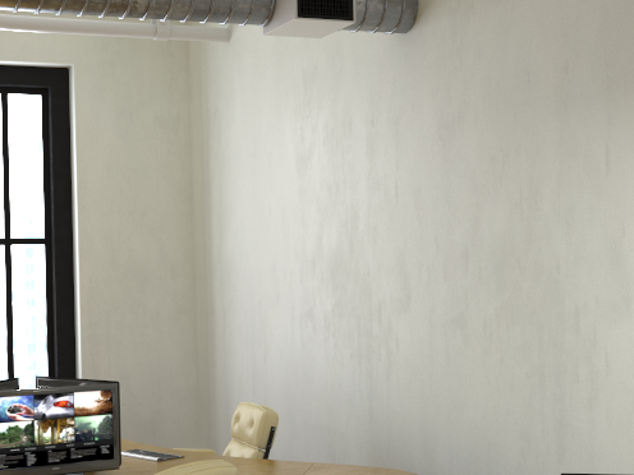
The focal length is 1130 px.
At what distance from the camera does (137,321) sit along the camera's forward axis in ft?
35.2

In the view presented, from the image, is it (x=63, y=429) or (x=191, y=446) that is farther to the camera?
(x=191, y=446)

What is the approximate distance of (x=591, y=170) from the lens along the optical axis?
5969 millimetres

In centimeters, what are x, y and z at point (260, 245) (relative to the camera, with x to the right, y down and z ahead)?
(-49, 7, 960)

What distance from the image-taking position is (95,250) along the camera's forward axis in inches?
415

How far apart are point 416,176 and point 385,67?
0.84 meters

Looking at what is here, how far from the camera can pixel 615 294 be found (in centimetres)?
581

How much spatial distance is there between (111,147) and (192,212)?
1.02m

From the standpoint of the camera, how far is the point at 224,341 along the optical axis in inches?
407

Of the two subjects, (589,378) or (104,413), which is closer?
(589,378)

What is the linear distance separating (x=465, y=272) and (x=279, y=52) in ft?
10.2

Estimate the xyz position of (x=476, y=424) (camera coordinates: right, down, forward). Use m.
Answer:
(0.93, 1.11, 6.86)

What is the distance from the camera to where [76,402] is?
21.1 ft

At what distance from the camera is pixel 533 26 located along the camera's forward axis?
20.9 ft

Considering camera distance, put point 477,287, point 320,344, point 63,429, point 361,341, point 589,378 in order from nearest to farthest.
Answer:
point 589,378 < point 63,429 < point 477,287 < point 361,341 < point 320,344

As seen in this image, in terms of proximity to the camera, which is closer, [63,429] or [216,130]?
[63,429]

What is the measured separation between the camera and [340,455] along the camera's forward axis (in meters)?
8.36

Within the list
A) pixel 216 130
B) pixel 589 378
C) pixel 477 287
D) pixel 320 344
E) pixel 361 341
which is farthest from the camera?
pixel 216 130

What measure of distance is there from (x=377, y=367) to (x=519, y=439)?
1573 mm

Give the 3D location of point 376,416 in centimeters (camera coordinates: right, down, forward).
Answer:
(40, 124, 789)

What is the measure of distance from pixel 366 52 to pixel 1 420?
3596mm

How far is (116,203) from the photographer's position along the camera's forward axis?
1067 centimetres

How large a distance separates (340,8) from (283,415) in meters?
3.67
